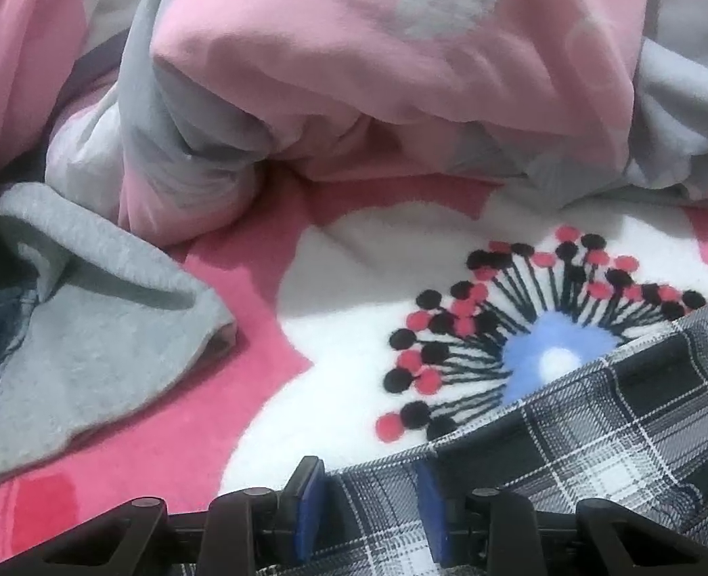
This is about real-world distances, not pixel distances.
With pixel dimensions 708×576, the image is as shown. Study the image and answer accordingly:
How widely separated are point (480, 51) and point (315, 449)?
14.0 centimetres

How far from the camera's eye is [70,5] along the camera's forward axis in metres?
0.238

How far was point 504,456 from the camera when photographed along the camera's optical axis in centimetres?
14.3

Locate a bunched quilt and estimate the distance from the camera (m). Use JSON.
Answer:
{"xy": [403, 76], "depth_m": 0.139}

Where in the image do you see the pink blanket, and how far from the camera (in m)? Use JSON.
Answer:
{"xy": [248, 286], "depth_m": 0.233}

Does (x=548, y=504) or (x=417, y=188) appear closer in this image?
(x=548, y=504)

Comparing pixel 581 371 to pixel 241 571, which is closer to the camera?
pixel 241 571

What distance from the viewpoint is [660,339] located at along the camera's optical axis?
0.150 metres

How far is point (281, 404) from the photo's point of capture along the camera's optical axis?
7.20 inches

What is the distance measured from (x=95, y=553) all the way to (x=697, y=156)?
231mm

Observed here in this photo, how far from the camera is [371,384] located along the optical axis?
0.582 feet

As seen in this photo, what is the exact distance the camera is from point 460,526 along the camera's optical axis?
0.310 feet

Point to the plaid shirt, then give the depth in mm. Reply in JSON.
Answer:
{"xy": [674, 448], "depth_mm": 125}

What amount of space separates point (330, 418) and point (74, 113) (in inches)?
9.42

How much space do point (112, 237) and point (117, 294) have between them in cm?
3.3

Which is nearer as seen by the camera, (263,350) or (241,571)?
(241,571)

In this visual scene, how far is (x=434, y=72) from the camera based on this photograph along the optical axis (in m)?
0.140

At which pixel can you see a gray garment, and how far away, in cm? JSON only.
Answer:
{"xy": [99, 326], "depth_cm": 24.0}

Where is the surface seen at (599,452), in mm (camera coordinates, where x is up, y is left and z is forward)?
(-48, -74, 133)

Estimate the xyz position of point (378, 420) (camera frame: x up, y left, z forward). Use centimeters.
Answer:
(-4.5, -0.8, 16.6)

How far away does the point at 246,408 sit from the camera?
0.186m
